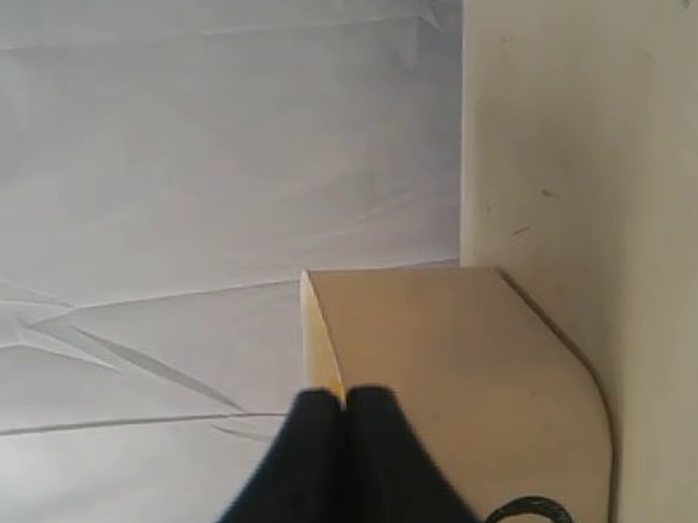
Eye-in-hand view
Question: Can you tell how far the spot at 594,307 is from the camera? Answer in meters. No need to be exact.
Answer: Approx. 0.48m.

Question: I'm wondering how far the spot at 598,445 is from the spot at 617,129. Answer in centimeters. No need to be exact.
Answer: Approx. 17cm.

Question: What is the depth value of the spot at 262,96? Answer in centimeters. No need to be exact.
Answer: Approx. 78cm.

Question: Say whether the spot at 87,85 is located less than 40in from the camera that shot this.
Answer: Yes.

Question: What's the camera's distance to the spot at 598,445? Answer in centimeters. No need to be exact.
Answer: Approx. 47cm.

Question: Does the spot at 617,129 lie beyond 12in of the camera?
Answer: Yes.

